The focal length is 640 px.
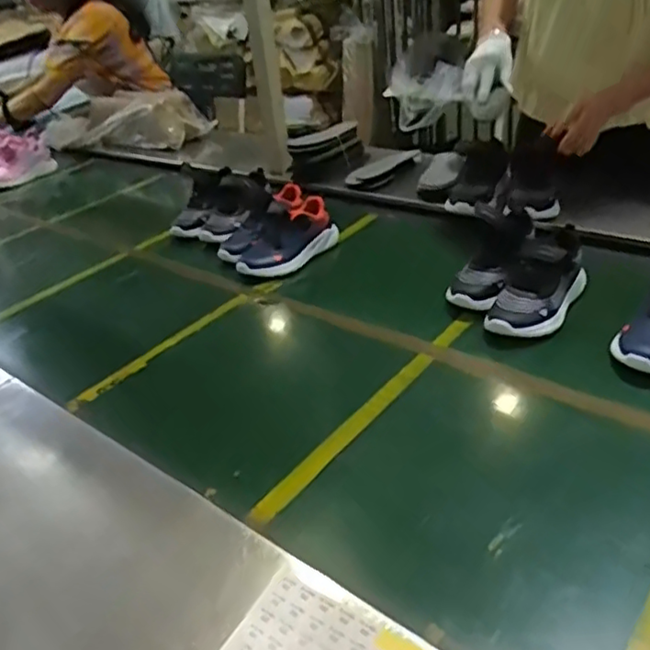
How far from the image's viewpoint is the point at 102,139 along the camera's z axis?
1.544m

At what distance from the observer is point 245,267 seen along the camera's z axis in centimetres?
105.8

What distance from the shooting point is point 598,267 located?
2.926ft

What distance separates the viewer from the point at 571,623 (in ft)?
1.732

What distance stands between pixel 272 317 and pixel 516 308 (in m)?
0.360

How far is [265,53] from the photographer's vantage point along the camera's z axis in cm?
118.4

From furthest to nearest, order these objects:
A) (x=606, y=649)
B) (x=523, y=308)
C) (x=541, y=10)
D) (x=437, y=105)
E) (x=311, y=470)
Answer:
(x=437, y=105) > (x=541, y=10) > (x=523, y=308) > (x=311, y=470) > (x=606, y=649)

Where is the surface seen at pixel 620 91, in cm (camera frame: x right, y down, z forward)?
(47.2, -37.3, 103.0)

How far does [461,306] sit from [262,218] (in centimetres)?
39.1

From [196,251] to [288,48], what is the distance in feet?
4.695

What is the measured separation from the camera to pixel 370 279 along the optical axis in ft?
3.628

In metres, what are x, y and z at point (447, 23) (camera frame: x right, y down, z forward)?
(0.457, -1.124, 2.401)

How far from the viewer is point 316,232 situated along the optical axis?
3.517 feet

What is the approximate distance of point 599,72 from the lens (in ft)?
3.488

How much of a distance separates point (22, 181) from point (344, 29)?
3.947ft

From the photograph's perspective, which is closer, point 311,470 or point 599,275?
point 311,470

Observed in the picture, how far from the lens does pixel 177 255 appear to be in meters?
1.208

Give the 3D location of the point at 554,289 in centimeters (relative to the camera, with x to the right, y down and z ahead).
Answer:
(29.5, -4.5, 82.7)

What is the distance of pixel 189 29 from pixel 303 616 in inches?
95.08

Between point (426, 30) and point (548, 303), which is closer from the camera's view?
point (548, 303)

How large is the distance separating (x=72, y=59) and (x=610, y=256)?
1.084 meters

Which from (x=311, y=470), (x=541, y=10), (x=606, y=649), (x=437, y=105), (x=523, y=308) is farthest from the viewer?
(x=437, y=105)
